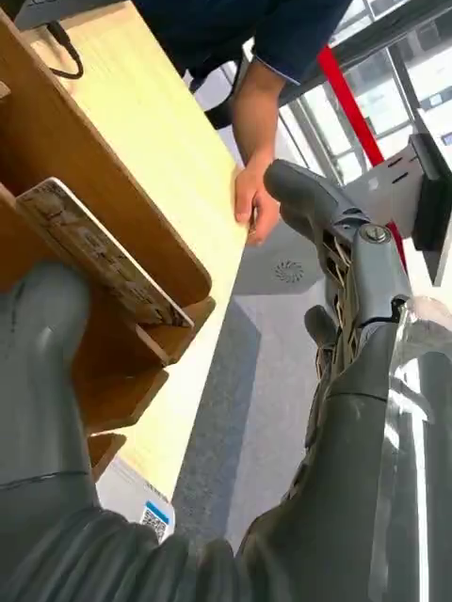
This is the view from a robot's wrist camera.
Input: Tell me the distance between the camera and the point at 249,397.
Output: roughly 1.937 m
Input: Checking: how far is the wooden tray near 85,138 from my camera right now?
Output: roughly 0.123 m
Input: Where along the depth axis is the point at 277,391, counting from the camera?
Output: roughly 2.194 m
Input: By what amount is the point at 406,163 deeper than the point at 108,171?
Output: roughly 0.955 m
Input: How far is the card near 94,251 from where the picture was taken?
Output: roughly 0.110 m
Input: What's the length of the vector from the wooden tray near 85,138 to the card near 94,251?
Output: roughly 0.040 m
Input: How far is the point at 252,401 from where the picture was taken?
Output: roughly 1.959 m
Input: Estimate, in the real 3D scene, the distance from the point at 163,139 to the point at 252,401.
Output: roughly 1.671 m
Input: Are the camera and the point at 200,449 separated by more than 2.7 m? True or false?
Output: false
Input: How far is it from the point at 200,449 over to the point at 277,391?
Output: roughly 0.740 m
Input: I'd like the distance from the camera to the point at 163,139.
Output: roughly 0.429 m
